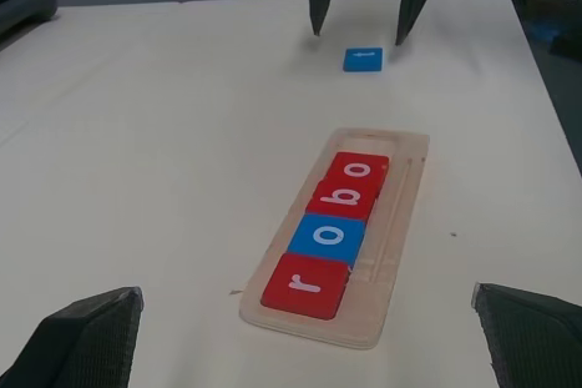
Input: How far from the camera would you say the blue block at x=324, y=236 is?
Output: Its depth is about 26.3 centimeters.
Input: Planning a pinch grasp on the blue block at x=324, y=236: how wide is it?
Output: It's about 3.6 centimeters across.
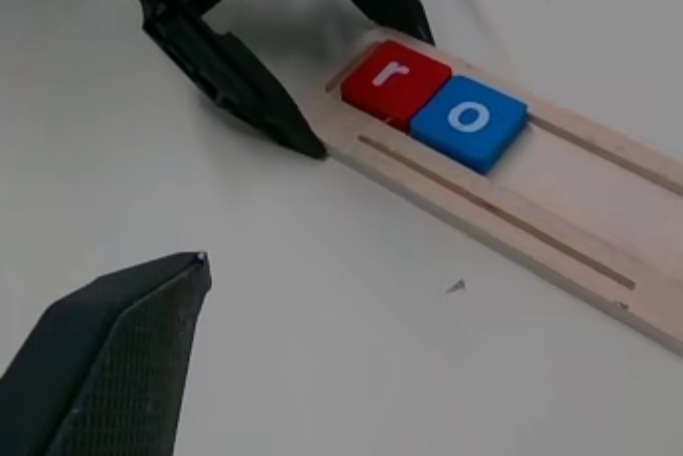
Input: How far from the camera would you say the blue block at x=470, y=123 is?
Output: Its depth is about 26.4 centimeters.
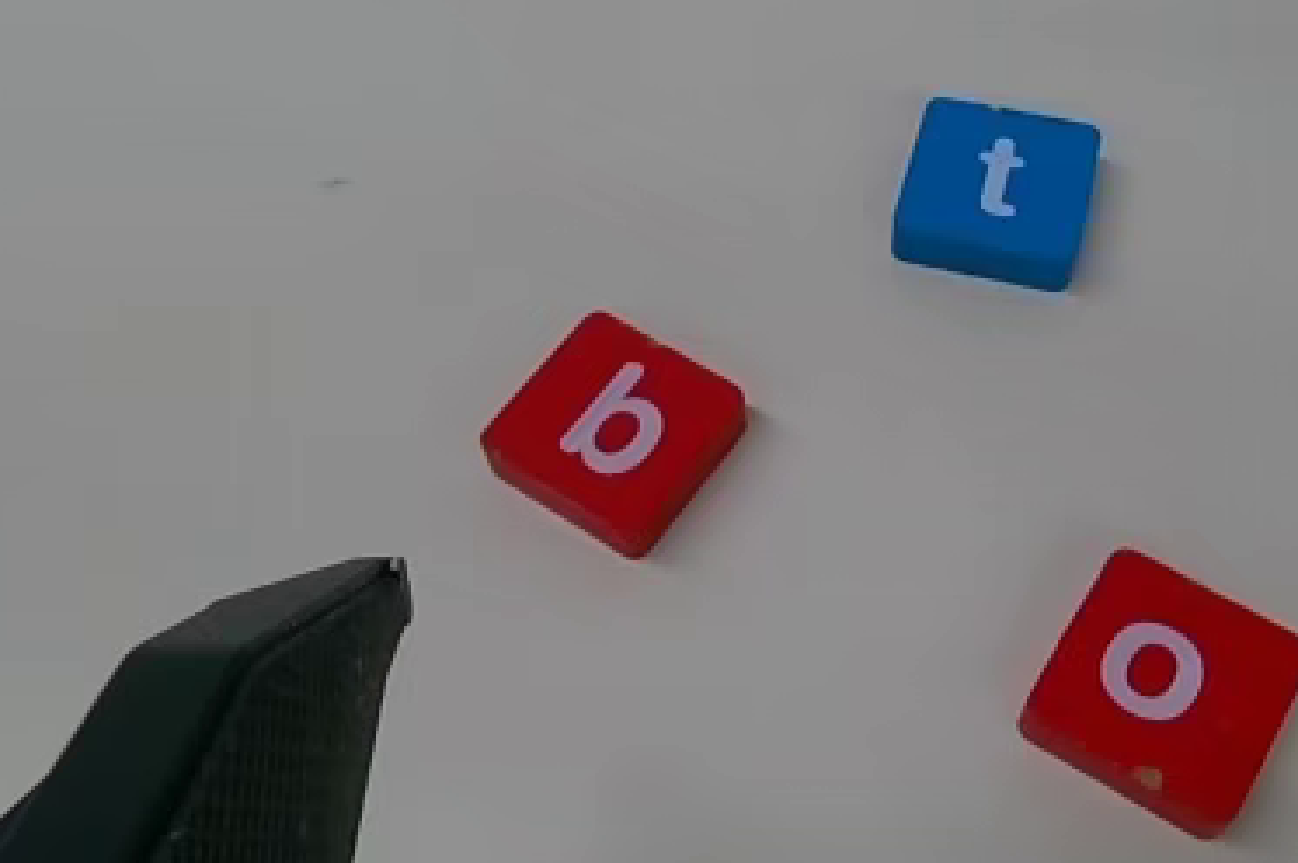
Input: How far from the camera would you say the blue block at x=996, y=203 is?
Output: Its depth is about 22.5 centimeters.
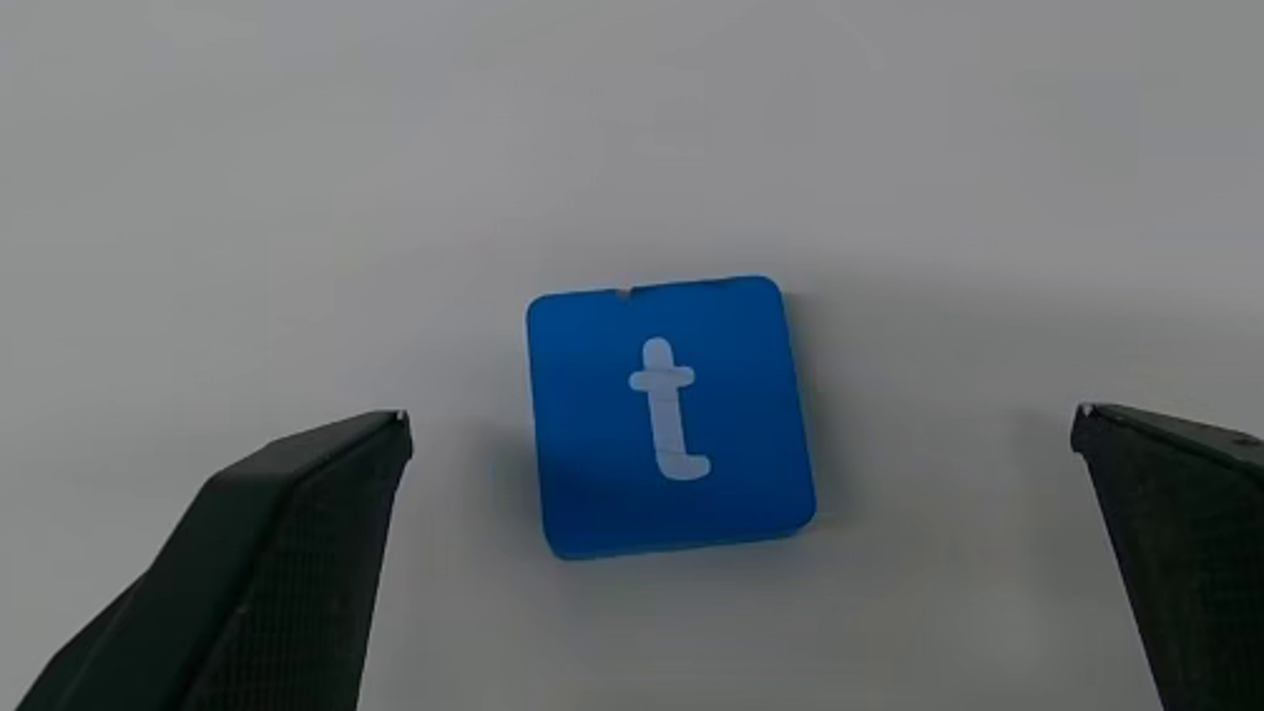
Input: How far from the camera would you say the blue block at x=669, y=433 is?
Output: Its depth is about 11.4 centimeters.
